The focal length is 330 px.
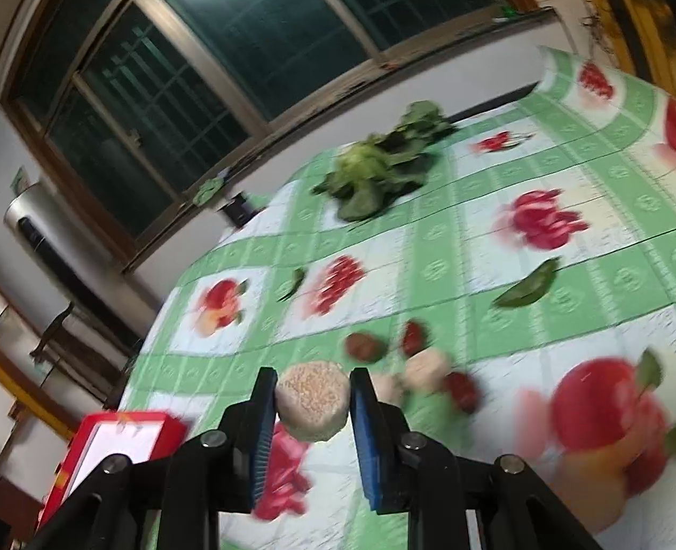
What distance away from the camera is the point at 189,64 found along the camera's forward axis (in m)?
1.284

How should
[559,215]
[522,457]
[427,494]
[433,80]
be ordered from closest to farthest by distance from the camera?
[427,494], [522,457], [559,215], [433,80]

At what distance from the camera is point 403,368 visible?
21.2 cm

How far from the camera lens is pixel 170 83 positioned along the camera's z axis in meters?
1.354

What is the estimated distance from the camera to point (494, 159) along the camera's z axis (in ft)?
1.167

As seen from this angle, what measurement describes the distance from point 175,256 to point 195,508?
193.7cm

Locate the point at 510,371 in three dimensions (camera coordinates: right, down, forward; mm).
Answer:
(100, 53, 164)

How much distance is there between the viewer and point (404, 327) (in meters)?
0.224

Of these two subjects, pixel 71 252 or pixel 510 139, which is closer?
pixel 510 139

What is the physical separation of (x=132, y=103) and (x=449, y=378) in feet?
6.666

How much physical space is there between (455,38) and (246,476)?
4.460 feet

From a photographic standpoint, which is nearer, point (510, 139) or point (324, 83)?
point (510, 139)

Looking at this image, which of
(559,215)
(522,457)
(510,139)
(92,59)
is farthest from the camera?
(92,59)

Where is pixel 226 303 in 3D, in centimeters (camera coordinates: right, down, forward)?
(-15.1, 3.8, 42.8)

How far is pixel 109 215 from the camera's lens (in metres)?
1.778

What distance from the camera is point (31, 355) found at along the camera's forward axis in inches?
43.07

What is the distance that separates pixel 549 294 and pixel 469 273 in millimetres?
71

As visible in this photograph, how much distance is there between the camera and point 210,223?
5.187 ft

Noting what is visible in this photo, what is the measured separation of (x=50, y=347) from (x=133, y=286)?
811mm

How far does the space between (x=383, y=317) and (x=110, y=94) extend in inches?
79.28

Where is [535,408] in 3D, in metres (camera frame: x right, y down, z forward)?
(0.105, 0.066, 0.139)

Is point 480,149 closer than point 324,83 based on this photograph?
Yes

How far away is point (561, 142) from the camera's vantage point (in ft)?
0.975
